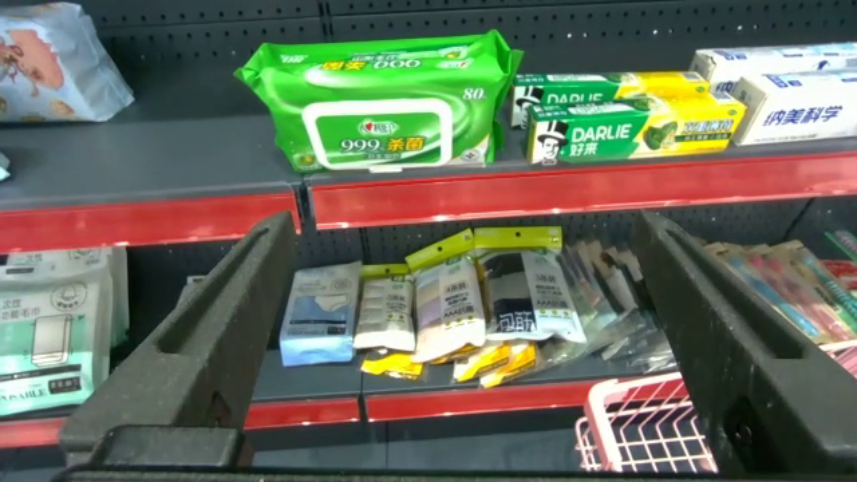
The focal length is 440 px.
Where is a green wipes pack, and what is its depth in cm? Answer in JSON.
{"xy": [382, 99], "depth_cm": 33.1}
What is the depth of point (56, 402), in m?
0.677
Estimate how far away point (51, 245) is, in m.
0.410
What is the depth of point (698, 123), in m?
0.395
